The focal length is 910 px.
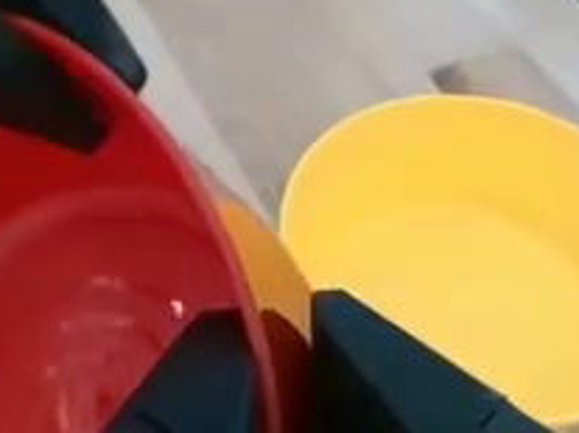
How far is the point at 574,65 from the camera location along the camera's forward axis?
397mm

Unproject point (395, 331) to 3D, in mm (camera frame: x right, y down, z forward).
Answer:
(10, 12, 94)

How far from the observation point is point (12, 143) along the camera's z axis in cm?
14.2

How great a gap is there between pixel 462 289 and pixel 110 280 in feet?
0.621

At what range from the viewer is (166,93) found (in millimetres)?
373

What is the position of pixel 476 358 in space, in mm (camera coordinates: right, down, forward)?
(58, 44, 296)

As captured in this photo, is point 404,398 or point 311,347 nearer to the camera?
point 404,398

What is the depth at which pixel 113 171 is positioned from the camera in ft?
0.457

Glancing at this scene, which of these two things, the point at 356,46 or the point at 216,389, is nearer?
the point at 216,389

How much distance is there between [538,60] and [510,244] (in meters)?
0.111

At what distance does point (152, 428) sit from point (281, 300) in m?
0.029

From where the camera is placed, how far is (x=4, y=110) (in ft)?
0.388

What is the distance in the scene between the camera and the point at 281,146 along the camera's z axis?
14.03 inches

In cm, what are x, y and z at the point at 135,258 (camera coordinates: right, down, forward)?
(-2.4, 0.7, 14.2)

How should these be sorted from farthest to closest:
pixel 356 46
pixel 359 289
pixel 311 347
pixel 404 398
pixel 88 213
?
pixel 356 46 > pixel 359 289 > pixel 88 213 > pixel 311 347 > pixel 404 398

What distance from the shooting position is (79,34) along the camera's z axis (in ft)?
0.399

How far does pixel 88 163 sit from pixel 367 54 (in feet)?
0.886

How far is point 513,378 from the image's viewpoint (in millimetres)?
291

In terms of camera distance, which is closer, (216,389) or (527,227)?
(216,389)

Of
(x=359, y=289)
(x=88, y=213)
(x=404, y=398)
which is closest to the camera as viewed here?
(x=404, y=398)

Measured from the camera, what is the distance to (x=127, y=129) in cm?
13.0
